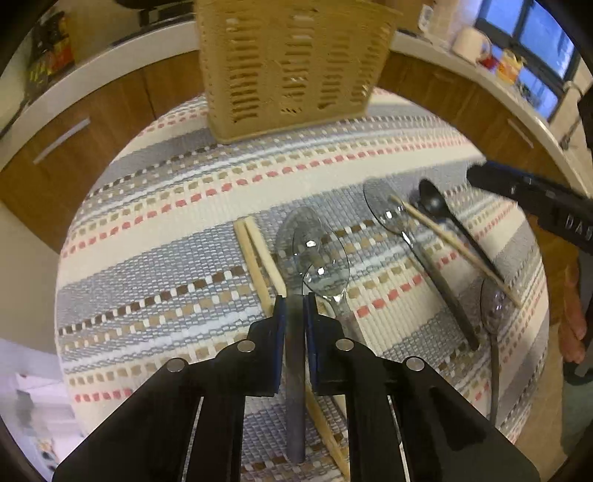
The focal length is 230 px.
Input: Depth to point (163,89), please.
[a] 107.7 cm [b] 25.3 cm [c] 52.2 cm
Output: [b] 25.3 cm
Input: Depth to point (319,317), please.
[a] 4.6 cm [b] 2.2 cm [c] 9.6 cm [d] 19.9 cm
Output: [c] 9.6 cm
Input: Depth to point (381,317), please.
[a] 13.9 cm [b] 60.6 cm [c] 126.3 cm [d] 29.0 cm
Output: [a] 13.9 cm
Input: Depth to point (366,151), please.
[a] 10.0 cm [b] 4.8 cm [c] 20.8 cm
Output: [c] 20.8 cm
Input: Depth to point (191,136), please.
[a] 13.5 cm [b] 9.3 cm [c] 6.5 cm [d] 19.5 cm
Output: [d] 19.5 cm
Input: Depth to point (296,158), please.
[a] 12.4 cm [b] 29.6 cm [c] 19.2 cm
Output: [c] 19.2 cm
